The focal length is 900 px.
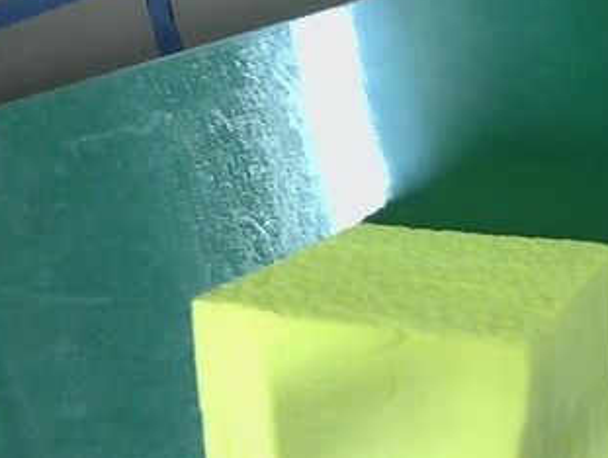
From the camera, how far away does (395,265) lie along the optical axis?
0.175 meters

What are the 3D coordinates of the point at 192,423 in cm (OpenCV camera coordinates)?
(-2.9, 5.1, 24.7)

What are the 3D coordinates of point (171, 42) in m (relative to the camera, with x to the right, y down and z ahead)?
(-0.046, -0.065, 0.315)

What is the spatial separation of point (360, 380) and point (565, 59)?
0.257 ft

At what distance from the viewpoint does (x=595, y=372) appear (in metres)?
0.164

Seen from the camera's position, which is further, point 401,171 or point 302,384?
point 401,171

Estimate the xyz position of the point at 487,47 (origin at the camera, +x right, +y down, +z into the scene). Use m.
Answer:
(0.038, -0.038, 0.183)

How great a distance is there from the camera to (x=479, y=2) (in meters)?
0.182

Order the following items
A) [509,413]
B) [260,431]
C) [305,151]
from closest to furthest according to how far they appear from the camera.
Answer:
1. [509,413]
2. [260,431]
3. [305,151]

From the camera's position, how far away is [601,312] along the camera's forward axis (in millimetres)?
167

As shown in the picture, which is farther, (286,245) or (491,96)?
(286,245)

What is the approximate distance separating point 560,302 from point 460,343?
2.3 cm

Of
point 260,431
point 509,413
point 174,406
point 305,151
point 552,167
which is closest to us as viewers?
point 509,413

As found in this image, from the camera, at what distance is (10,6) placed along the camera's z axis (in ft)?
1.146

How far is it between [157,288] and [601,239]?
119 millimetres

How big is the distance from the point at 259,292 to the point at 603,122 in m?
0.075

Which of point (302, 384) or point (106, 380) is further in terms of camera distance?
point (106, 380)

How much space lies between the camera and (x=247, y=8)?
0.295 metres

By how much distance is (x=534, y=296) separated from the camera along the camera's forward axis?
0.151 meters

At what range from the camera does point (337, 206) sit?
0.210m

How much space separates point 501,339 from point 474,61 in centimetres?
7.4

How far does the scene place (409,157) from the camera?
19.8 cm
